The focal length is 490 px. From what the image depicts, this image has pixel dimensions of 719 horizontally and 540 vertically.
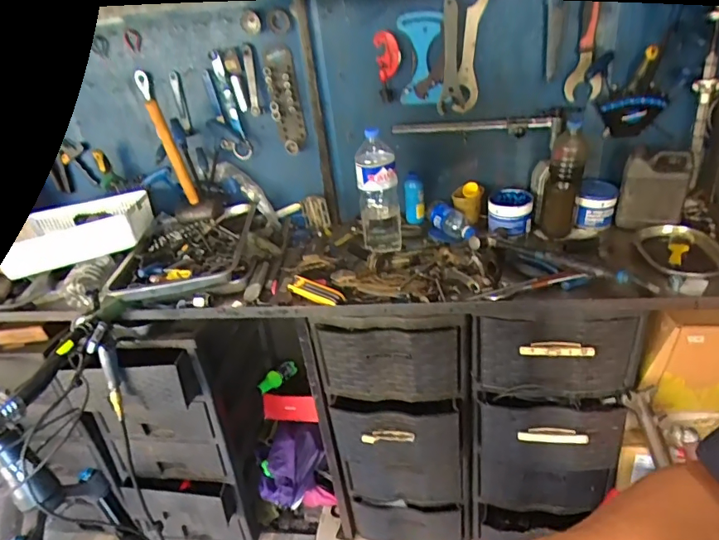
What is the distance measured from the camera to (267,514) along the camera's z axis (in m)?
1.476

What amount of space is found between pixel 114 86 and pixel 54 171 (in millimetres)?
302

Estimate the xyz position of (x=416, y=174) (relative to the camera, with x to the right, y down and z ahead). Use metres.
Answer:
(0.143, -0.241, 1.227)

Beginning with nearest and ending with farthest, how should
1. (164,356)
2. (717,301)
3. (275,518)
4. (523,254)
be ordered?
(717,301), (523,254), (164,356), (275,518)

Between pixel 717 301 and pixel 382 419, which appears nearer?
pixel 717 301

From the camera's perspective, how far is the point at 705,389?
3.369ft

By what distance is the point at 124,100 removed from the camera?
4.099 feet

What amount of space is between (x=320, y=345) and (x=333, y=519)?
0.738 metres

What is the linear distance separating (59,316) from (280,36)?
0.831 metres

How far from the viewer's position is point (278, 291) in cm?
106.7

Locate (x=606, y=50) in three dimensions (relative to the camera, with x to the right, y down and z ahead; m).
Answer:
(0.522, -0.462, 1.029)

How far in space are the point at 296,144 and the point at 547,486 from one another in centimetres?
104.6

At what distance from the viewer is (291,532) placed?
1.485 m

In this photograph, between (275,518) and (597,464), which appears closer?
(597,464)

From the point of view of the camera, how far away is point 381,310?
988mm

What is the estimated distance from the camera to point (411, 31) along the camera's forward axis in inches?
41.33

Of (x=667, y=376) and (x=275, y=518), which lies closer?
(x=667, y=376)

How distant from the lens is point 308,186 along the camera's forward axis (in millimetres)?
1339

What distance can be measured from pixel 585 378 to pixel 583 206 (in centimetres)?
38.7

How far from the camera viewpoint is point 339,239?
4.118 feet

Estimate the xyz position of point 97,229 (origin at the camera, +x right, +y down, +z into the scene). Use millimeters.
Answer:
(-626, -96, 1164)

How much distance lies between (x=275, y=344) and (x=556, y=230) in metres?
0.942

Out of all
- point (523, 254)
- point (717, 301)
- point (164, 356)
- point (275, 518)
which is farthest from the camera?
point (275, 518)
